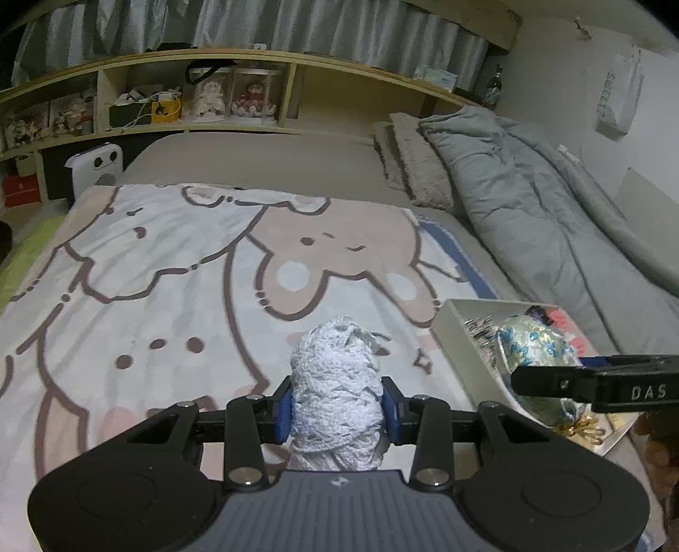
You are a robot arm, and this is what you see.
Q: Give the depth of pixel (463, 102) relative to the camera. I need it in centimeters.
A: 97.9 cm
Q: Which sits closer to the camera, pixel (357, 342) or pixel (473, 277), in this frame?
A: Pixel (357, 342)
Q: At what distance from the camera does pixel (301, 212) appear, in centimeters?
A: 57.1 cm
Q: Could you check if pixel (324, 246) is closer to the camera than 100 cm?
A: Yep
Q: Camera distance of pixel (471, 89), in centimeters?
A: 120.2 cm
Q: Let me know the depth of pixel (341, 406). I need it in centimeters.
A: 11.8 cm
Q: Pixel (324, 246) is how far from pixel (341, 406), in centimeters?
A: 41.3 cm
